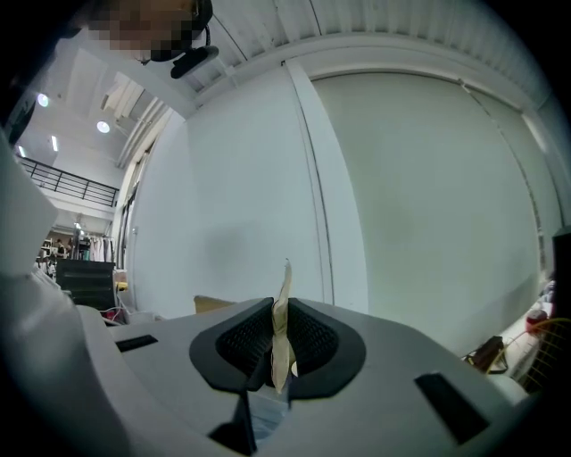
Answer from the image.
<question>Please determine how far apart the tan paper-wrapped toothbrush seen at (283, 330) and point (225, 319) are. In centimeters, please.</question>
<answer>5.4 centimeters</answer>
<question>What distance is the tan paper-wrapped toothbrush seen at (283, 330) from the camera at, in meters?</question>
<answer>0.095 meters</answer>
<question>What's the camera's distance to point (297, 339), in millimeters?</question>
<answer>86 millimeters</answer>
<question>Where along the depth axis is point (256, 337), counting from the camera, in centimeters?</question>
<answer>7.6 centimeters</answer>
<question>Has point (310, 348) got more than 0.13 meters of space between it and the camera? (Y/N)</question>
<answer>N</answer>
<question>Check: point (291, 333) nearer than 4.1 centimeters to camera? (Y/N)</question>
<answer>N</answer>
